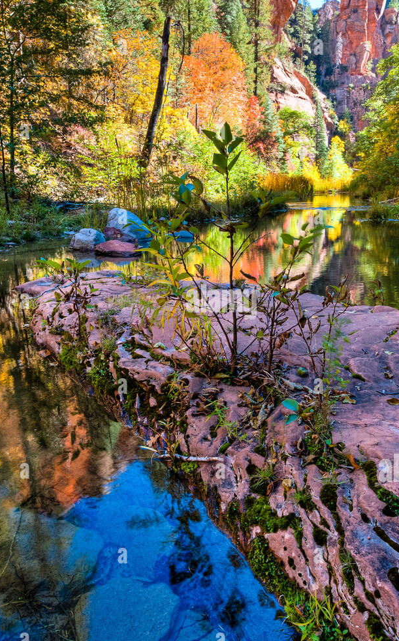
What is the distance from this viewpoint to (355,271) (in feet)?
23.5

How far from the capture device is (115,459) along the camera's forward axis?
8.13ft

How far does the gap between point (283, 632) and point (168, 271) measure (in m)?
2.04

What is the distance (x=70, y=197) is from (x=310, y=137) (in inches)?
1674

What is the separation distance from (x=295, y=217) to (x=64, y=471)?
18053mm

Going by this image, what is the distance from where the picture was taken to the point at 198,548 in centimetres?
183

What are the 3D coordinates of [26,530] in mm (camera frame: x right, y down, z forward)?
(-833, 1018, 1942)

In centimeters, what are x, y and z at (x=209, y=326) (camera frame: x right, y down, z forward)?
(8, 4, 271)

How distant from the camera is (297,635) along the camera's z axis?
1.42 meters

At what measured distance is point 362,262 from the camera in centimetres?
790

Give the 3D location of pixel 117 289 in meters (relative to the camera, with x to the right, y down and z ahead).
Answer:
(-0.97, -0.36, 4.83)

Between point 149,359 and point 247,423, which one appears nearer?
point 247,423

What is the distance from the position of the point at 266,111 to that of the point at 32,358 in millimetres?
39179

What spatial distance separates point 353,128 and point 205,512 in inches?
3575

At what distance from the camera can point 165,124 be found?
18.4m

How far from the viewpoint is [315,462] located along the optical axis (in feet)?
5.72

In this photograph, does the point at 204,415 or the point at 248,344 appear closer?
the point at 204,415

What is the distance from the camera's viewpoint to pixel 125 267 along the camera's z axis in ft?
26.2

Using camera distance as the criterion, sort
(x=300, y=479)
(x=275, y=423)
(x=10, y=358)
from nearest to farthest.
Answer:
(x=300, y=479) → (x=275, y=423) → (x=10, y=358)

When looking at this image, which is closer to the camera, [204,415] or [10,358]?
[204,415]

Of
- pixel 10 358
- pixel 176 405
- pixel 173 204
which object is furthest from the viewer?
pixel 173 204

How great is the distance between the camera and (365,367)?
101 inches

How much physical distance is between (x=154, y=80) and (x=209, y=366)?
24.2 metres
